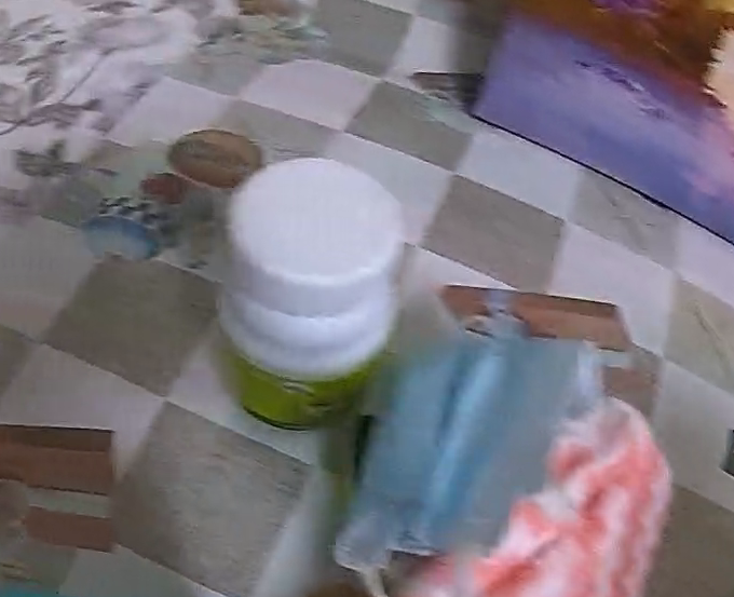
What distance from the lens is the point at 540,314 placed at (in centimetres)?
31.2

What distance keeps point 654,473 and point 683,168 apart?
0.215 m

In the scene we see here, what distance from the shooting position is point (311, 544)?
23.4 centimetres

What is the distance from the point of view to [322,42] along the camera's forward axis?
0.422 metres

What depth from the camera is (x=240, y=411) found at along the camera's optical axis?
0.262m

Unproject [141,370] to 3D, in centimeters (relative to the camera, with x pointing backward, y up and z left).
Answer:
(-26.6, -2.8, 9.4)

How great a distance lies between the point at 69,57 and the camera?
0.390 meters

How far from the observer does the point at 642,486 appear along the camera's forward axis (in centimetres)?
21.4

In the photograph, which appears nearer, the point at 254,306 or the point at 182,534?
the point at 254,306

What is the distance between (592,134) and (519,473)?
0.844 ft

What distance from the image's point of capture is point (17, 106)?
1.178 feet

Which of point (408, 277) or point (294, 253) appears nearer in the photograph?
point (294, 253)

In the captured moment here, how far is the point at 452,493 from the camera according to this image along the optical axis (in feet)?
0.579

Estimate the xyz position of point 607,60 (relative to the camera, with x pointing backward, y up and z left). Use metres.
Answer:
(-0.344, 0.141, -0.134)

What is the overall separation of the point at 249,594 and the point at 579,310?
0.671 feet

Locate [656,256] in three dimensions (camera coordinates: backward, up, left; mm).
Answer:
(-351, 30, -163)

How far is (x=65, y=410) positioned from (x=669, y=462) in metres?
0.268

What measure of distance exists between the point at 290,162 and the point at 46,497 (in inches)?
6.17

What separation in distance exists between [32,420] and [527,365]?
0.196 metres

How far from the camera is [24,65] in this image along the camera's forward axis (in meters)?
0.384

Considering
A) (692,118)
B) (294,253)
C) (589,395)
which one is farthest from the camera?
(692,118)

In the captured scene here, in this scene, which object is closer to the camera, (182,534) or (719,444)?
(182,534)

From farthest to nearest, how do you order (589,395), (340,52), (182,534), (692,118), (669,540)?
(340,52)
(692,118)
(669,540)
(182,534)
(589,395)
